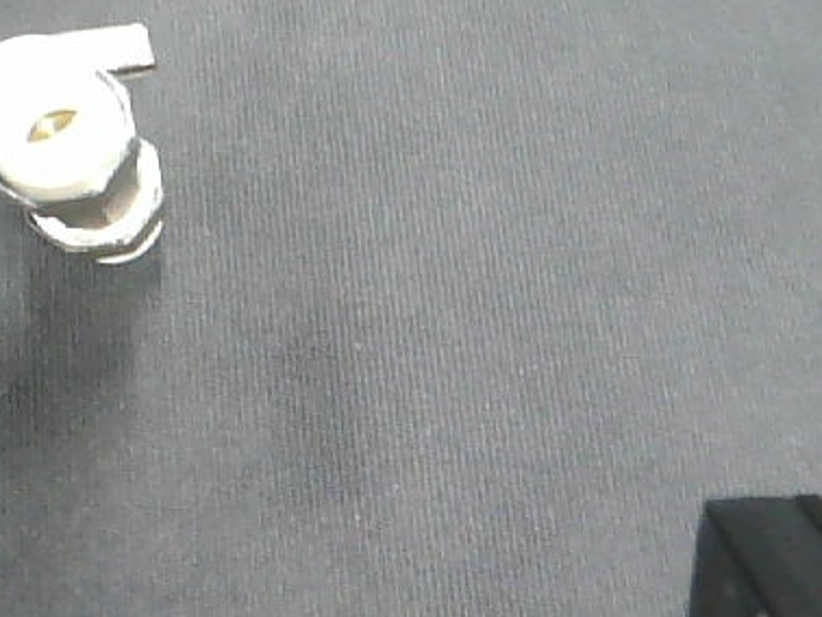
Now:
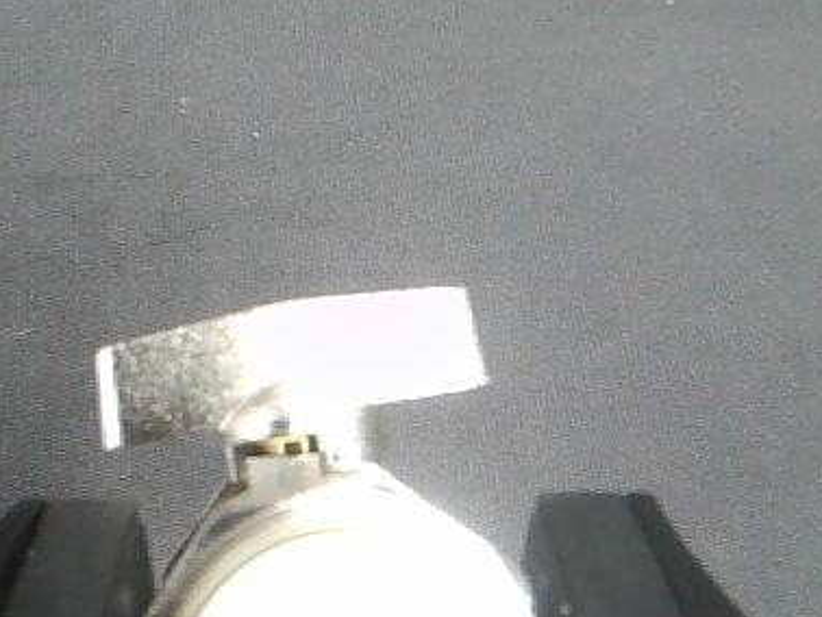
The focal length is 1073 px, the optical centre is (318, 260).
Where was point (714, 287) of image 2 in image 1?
[692, 6]
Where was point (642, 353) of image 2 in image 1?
[600, 84]
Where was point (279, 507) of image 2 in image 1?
moved
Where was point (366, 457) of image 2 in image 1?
moved
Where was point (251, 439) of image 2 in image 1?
moved
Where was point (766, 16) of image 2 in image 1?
out of view
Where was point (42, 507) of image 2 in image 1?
on the gripper
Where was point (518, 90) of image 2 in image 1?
out of view
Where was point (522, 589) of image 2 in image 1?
on the gripper
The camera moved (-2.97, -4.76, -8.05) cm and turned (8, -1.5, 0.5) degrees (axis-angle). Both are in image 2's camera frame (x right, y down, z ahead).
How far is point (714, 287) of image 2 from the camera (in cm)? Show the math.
Same point in image 1: (692, 6)
Lens distortion: small
With the camera's turn undone = (692, 6) rotated by (-8, 1.5, -0.5) degrees = (713, 155)
Parallax in y = 155 − 287 = -132 px
Pixels from centre = 155 − 260 = -105 px
Depth = (focal length × move down − pixels from centre × move ahead) ÷ parallax = (1073 × (-4.76) − (-105) × (-8.05)) ÷ (-132) = (-5107.48 − 845.25) ÷ (-132) = -5952.73 ÷ (-132) = 45.1 cm
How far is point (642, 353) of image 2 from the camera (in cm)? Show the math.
Same point in image 1: (600, 84)
Lens distortion: small
With the camera's turn undone = (600, 84) rotated by (-8, 1.5, -0.5) degrees = (625, 232)
Parallax in y = 232 − 353 = -121 px
Pixels from centre = 232 − 260 = -28 px
Depth = (focal length × move down − pixels from centre × move ahead) ÷ parallax = (1073 × (-4.76) − (-28) × (-8.05)) ÷ (-121) = (-5107.48 − 225.4) ÷ (-121) = -5332.88 ÷ (-121) = 44.1 cm
